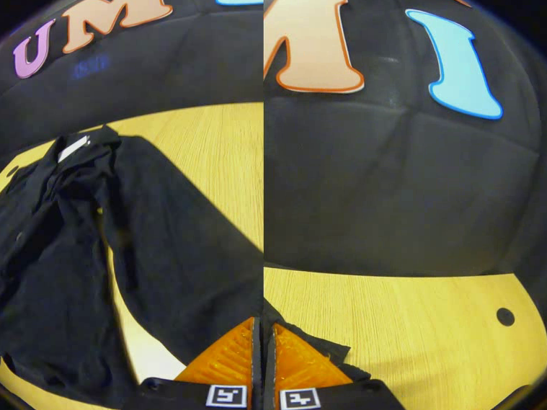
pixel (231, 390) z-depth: 5.0 centimetres
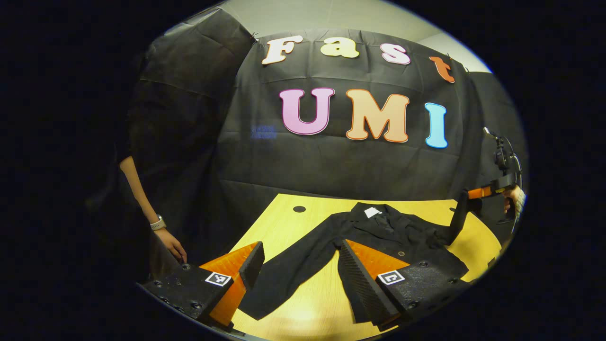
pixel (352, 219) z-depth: 50.9 centimetres
